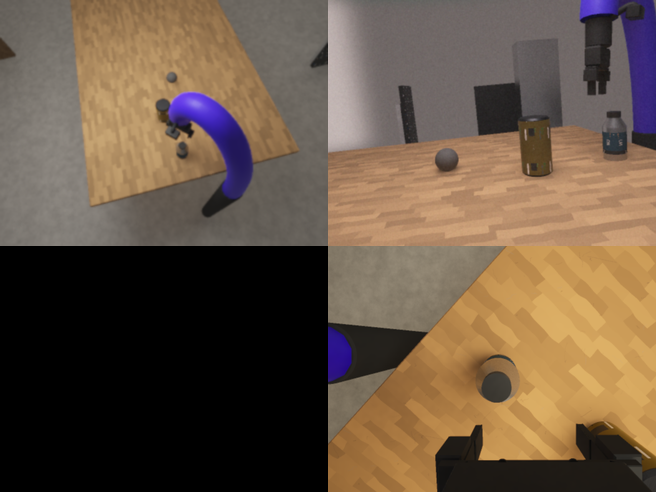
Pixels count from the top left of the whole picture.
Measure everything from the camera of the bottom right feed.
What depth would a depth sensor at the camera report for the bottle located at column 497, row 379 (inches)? 7.7 in
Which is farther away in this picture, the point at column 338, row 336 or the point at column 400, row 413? the point at column 400, row 413
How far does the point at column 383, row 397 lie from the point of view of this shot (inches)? 12.7 in
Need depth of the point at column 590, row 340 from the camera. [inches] 11.4 in
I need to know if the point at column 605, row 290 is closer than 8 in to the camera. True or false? false
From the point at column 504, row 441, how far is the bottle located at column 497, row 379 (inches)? 6.6 in
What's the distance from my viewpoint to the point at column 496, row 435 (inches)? 12.6 in
